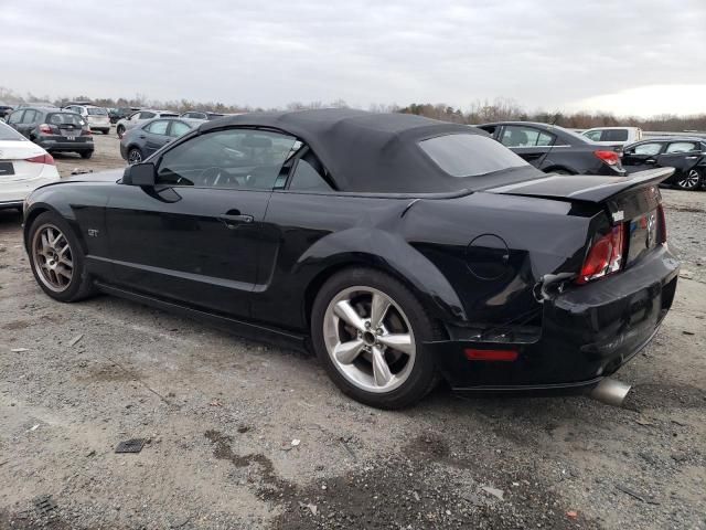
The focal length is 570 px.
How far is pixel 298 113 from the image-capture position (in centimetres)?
360

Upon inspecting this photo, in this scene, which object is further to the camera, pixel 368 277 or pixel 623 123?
pixel 623 123

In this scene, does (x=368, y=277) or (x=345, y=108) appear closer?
(x=368, y=277)

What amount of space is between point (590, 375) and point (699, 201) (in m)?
12.3

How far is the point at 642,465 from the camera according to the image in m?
2.59

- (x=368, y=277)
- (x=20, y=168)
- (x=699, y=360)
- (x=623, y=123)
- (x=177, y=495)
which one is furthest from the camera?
(x=623, y=123)

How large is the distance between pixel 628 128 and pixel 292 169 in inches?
729

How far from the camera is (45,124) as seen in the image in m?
17.1

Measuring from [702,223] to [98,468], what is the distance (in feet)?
31.7

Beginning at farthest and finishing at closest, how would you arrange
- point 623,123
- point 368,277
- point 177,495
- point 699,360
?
point 623,123 → point 699,360 → point 368,277 → point 177,495

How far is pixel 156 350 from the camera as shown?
12.4 ft

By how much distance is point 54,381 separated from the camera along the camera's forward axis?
3352mm

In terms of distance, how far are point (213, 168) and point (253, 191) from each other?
57 cm

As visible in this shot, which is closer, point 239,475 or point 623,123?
point 239,475

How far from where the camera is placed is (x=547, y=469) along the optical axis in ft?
8.41

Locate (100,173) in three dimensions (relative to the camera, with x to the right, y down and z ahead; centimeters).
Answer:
(-210, -76, 478)

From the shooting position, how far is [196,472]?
253 centimetres

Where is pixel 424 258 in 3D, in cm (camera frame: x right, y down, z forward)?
(34, -3, 272)

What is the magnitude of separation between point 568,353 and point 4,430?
2718 mm

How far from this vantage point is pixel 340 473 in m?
2.53

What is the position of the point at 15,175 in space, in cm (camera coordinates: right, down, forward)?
(-428, -114, 729)

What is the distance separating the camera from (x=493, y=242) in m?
2.55

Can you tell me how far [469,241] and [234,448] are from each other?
1.46m
